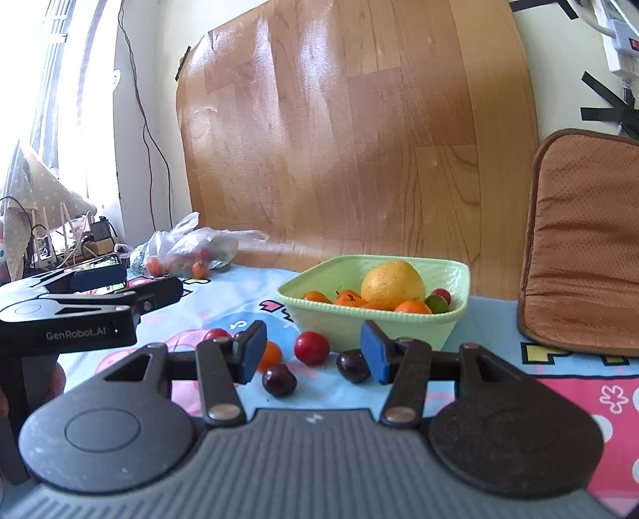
How far is the large yellow-orange citrus at (393, 284) from me, looking through this camera in millimetres? 262 millimetres
How far is the red cherry tomato at (312, 347) from me, looking through this camera in millimetres? 232 millimetres
How far is the pale green square bowl at (413, 327) from me, looking through this camera in millimetres? 199 millimetres
How far is point (553, 351) from me, looking through this camera in millimetres? 189 millimetres
How far is point (215, 401) from me, looking through this camera in millimetres? 60 millimetres
How far is point (365, 13) from me, looking through this camera in millimetres? 334 millimetres
Can you tell if point (117, 205) is more than 1300 millimetres away from the camera? no
Calculate the distance from the pale green square bowl at (413, 327) to the large yellow-orange citrus at (393, 284). Give it in millimetres. 69 millimetres
